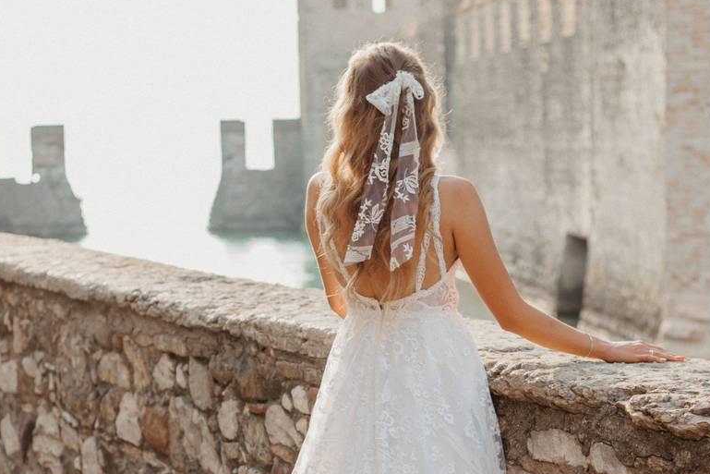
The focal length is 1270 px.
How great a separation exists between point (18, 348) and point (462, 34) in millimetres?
17207

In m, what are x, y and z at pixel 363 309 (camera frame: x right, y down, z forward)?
(0.02, 0.14, 2.45)

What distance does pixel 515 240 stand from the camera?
1889 cm

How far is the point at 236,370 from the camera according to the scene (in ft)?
9.92

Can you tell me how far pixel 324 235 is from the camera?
2.41 metres

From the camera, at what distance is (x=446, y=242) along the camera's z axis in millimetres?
2349

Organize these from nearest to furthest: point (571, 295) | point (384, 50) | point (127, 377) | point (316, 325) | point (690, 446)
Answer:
point (690, 446) → point (384, 50) → point (316, 325) → point (127, 377) → point (571, 295)

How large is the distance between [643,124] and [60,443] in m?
10.3

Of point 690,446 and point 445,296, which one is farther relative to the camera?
point 445,296

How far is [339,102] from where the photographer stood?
7.79 feet

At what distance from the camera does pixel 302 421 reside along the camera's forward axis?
9.25 ft

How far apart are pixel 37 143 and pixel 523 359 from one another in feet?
103

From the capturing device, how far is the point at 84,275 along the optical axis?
370 cm

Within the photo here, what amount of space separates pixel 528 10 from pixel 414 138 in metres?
15.4

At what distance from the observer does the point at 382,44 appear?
2408 mm

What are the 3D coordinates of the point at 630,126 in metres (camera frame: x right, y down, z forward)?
(2.92, -1.18, 13.58)

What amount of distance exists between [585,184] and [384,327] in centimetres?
1347

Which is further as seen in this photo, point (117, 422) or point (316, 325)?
point (117, 422)

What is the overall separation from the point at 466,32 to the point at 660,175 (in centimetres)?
824

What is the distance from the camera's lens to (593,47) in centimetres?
1475

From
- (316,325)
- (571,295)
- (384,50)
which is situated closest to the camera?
(384,50)

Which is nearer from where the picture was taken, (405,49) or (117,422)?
(405,49)

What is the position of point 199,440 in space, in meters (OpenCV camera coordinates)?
(-0.39, 0.50, 3.16)
